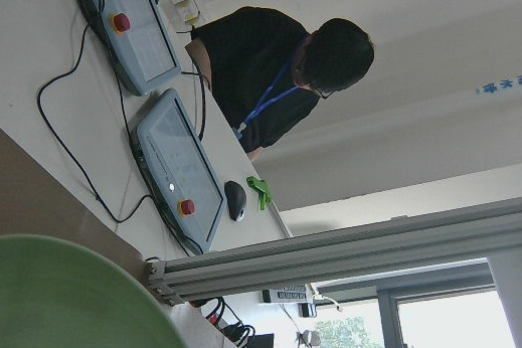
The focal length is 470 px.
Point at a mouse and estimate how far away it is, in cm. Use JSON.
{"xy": [235, 194], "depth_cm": 119.5}
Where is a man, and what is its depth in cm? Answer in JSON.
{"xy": [270, 70], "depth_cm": 147.1}
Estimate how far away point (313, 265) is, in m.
0.531
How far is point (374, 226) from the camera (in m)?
0.508
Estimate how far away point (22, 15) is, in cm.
63.2
